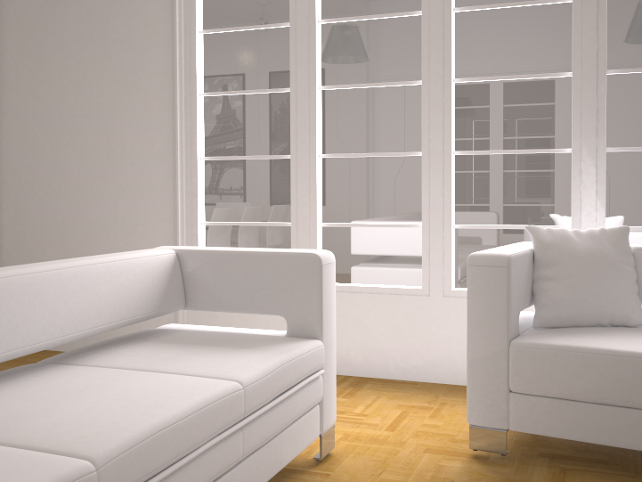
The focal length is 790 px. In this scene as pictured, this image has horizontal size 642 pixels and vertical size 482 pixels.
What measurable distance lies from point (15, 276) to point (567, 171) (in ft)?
9.67

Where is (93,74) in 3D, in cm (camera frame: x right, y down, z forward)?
(-151, -110, 516)

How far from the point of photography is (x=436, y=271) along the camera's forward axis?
4473 mm

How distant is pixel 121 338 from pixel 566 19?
2.83m

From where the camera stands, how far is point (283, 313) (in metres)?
3.19

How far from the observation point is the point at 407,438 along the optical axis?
139 inches

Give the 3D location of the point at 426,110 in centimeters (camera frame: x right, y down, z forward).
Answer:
(59, -73, 444)

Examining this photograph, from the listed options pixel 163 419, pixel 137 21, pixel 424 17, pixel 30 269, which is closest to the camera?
pixel 163 419

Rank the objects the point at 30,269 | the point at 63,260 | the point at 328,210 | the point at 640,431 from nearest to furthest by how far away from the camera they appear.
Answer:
1. the point at 30,269
2. the point at 63,260
3. the point at 640,431
4. the point at 328,210

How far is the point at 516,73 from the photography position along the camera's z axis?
14.1 feet

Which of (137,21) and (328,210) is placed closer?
(328,210)

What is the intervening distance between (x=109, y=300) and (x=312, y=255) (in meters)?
0.80

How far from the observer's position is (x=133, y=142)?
509 centimetres

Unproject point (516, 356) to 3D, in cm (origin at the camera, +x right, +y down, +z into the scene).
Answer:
(77, 46, 317)

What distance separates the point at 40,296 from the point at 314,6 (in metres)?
2.77

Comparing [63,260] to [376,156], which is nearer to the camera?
[63,260]

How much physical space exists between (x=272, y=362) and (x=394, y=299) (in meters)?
1.96

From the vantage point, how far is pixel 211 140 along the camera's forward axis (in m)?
4.95

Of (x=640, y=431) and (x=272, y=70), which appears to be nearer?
(x=640, y=431)

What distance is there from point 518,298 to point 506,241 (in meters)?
1.13

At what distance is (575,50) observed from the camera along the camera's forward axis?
163 inches

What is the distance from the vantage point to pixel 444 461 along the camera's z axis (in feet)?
10.6

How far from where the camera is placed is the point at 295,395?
2.86 m
